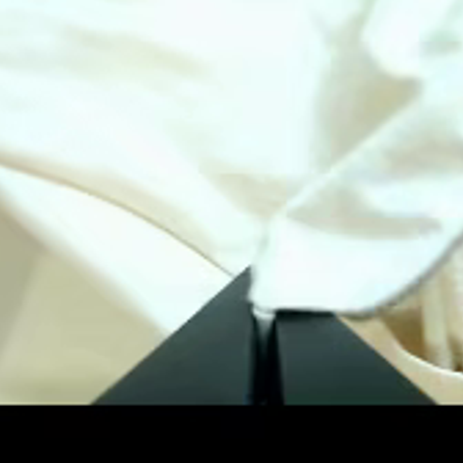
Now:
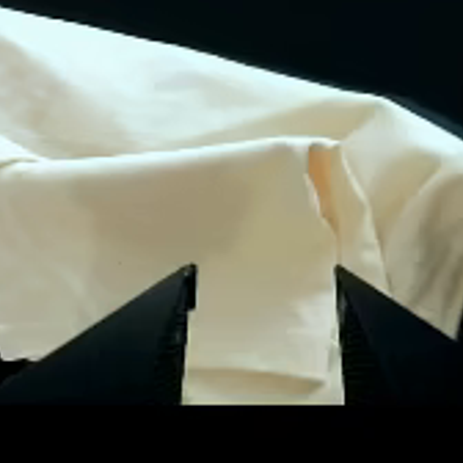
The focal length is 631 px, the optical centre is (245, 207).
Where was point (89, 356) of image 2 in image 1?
on the gripper
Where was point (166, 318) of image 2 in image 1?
on the gripper
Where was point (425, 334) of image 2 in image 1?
on the gripper
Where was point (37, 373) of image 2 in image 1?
on the gripper
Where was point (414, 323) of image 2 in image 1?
on the gripper
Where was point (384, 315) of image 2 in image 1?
on the gripper
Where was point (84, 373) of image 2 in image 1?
on the gripper
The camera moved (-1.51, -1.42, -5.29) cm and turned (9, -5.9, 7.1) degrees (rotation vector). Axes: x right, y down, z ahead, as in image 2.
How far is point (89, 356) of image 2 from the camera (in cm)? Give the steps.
Match in image 1: it moves with the camera, so can't triangulate
Estimated depth ~ 11.3 cm
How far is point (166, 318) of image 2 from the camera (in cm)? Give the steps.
Match in image 1: it moves with the camera, so can't triangulate
Estimated depth ~ 13.3 cm
